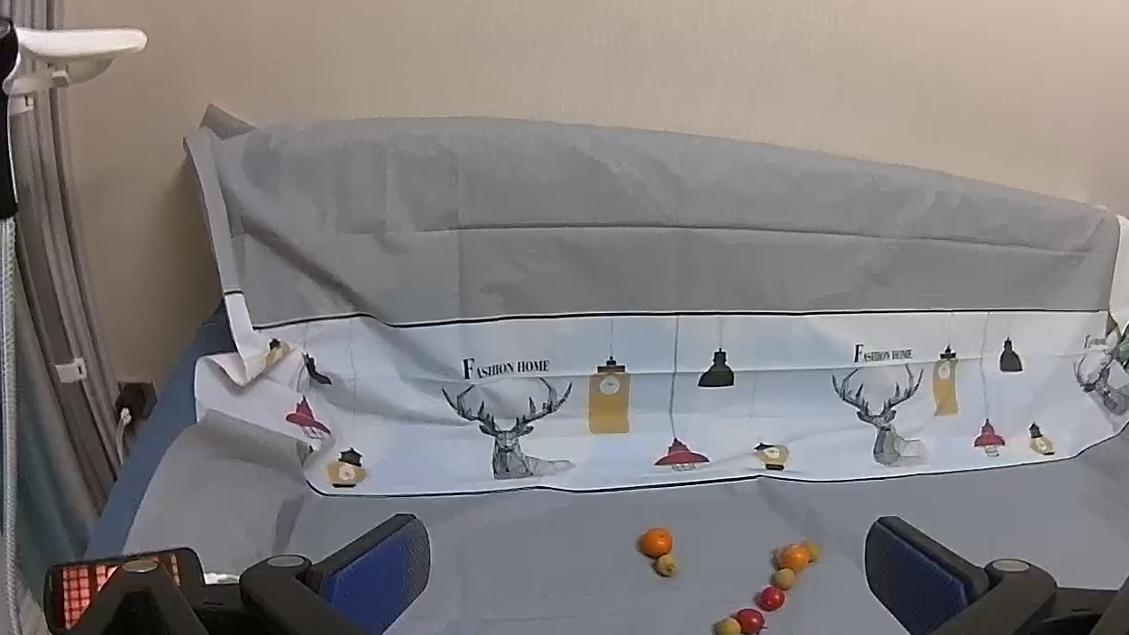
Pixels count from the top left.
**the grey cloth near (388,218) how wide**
10.1 in

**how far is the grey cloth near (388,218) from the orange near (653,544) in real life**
21.0 in

